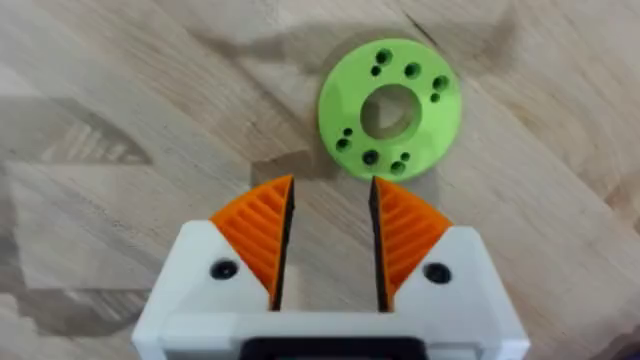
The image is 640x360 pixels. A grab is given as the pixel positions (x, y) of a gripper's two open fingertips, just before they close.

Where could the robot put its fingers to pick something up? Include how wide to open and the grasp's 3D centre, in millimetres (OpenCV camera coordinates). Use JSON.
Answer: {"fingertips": [[381, 108], [476, 106]], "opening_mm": 63, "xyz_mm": [68, -44, 238]}

